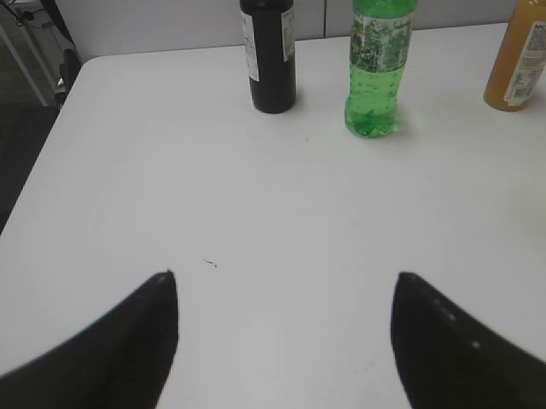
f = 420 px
Q1. Camera's view: is rightward or leftward the way to push the green bottle at <381, 21> so it ends up touching the wine bottle at <268, 19>?
A1. leftward

Q2. Suppose the frame were flipped horizontally; would the wine bottle at <268, 19> then be rightward of the green bottle at <381, 21>?
A2. yes

